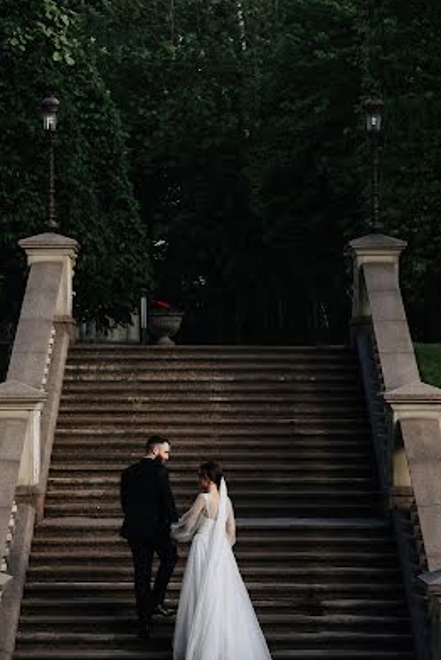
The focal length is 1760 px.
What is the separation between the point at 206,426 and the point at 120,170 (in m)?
15.7

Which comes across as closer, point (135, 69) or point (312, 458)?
point (312, 458)

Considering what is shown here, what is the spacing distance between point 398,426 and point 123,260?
1782 cm

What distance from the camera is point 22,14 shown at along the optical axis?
22277 millimetres

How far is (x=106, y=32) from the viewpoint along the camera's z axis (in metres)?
46.1

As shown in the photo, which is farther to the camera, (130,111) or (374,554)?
(130,111)

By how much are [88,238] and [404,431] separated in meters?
17.1

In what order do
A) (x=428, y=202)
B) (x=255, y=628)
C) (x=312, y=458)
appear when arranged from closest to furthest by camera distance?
(x=255, y=628), (x=312, y=458), (x=428, y=202)

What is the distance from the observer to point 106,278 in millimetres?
35936

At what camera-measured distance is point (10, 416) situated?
19.0 meters

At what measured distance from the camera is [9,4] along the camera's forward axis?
73.4 feet

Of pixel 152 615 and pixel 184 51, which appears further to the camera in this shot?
pixel 184 51

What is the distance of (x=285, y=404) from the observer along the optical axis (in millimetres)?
22685

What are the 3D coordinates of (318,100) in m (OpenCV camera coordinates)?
(2.15, -5.01, 38.41)

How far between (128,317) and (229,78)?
1033 cm

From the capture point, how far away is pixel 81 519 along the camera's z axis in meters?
19.6

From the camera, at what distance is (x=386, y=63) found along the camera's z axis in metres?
34.5

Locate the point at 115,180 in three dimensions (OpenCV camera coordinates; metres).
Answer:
(-2.20, -3.11, 36.68)

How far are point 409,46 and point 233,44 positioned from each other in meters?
11.3

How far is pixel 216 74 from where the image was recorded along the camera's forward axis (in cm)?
4451

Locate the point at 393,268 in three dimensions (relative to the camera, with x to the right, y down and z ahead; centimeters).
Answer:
(236, -84, 2409)

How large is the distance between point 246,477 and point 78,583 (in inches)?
139

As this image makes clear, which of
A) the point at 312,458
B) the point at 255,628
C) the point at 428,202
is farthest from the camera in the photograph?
the point at 428,202
